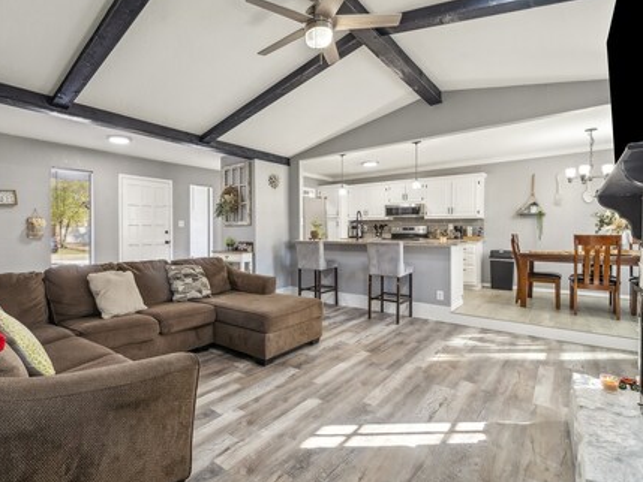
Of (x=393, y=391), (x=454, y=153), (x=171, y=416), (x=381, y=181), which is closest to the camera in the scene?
(x=171, y=416)

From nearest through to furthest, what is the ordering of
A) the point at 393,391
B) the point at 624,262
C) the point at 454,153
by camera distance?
the point at 393,391
the point at 624,262
the point at 454,153

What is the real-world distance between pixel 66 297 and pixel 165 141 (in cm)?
256

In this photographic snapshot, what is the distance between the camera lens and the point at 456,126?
179 inches

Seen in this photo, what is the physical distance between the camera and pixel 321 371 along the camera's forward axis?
296 cm

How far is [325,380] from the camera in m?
2.80

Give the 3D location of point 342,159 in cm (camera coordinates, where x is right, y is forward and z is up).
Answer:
(31, 659, 152)

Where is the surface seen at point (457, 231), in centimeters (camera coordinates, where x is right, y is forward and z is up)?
(258, 738, 21)

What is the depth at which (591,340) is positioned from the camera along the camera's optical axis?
13.1ft

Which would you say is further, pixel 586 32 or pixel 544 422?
pixel 586 32

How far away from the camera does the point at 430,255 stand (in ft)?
16.2

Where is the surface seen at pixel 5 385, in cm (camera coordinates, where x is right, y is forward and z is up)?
(-102, 99, -46)

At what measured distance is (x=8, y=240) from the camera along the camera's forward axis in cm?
413

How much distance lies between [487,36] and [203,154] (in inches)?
165

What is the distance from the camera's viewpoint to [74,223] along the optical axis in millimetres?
7137

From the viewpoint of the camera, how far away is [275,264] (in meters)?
5.77

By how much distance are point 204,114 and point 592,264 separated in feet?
17.0

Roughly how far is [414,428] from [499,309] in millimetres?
3326

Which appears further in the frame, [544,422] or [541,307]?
[541,307]

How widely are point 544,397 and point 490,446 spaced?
88 centimetres

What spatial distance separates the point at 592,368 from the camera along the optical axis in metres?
3.32

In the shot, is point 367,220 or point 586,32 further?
point 367,220

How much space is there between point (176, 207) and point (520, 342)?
18.8 ft
